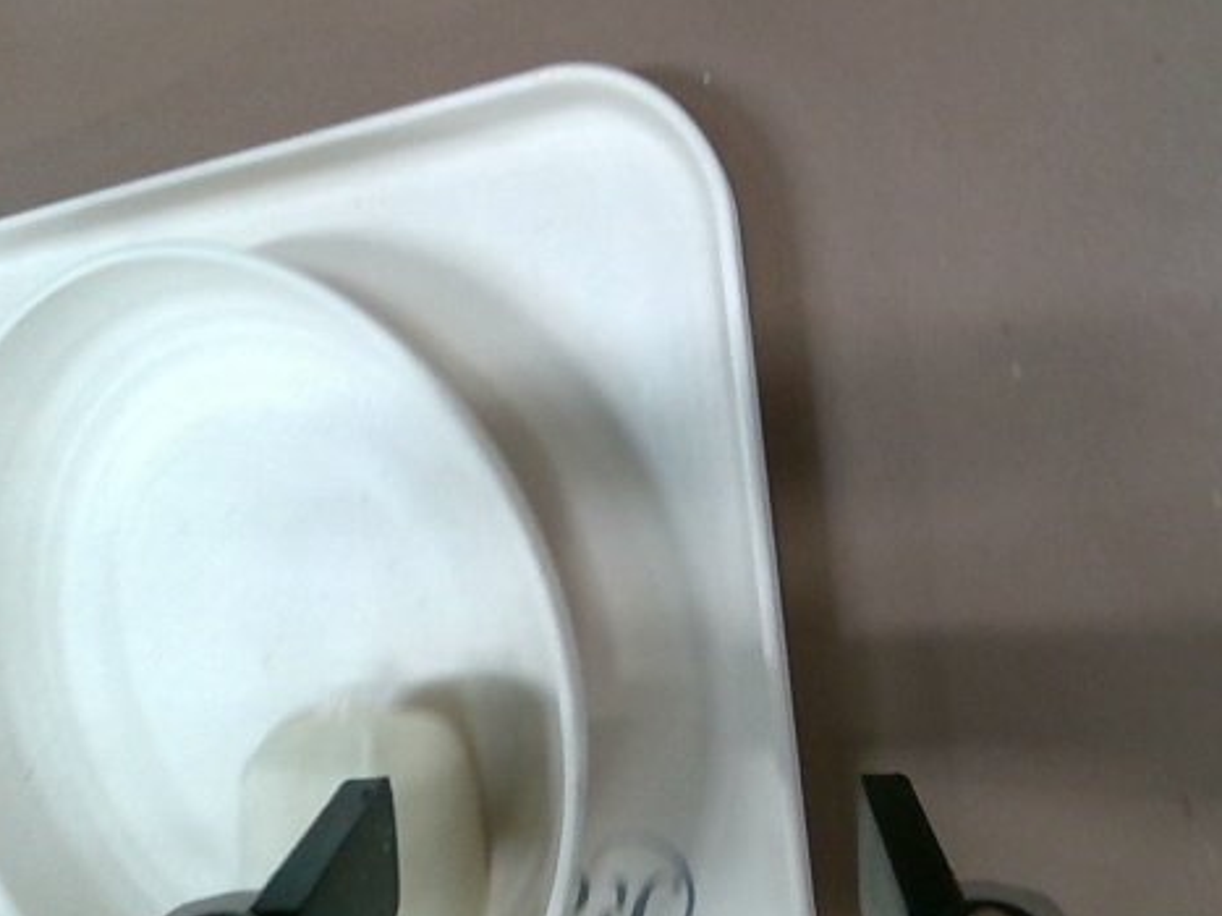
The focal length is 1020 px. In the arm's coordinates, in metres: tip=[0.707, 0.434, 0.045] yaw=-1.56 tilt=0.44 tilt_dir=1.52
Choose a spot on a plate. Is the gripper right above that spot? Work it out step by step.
Plate: pixel (218, 516)
Where the gripper would land: (720, 729)
Gap right in the image ≈ -0.131 m
Gap up in the image ≈ 0.036 m
Image right, in the arm's axes = (cos(yaw), sin(yaw)) = (cos(-1.56), sin(-1.56)) = (0.011, -1.000)
Image up, in the arm's axes = (-sin(yaw), cos(yaw)) = (1.000, 0.011)
Move = gap right × image right + gap up × image up = -0.131 × (0.011, -1.000) + 0.036 × (1.000, 0.011) = (0.035, 0.131) m
Goal = tip + move = (0.707, 0.434) + (0.035, 0.131) = (0.742, 0.565) m
Length of the move = √(0.035² + 0.131²) = 0.136 m
Lined up (within 0.02 m)? 0.136 ≥ 0.02, so no
